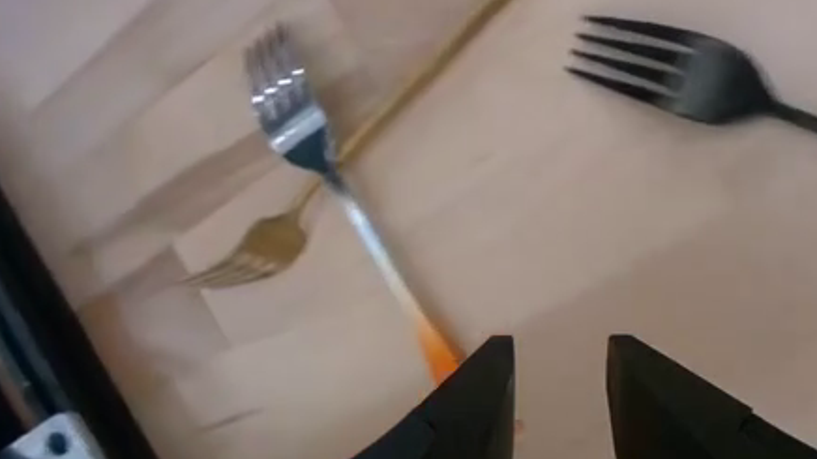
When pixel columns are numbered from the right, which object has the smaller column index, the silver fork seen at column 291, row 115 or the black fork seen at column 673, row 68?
the black fork
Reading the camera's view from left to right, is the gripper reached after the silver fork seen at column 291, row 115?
yes
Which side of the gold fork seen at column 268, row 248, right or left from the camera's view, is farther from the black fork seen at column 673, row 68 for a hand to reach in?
left
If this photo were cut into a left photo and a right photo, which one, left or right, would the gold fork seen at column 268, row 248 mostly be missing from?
right
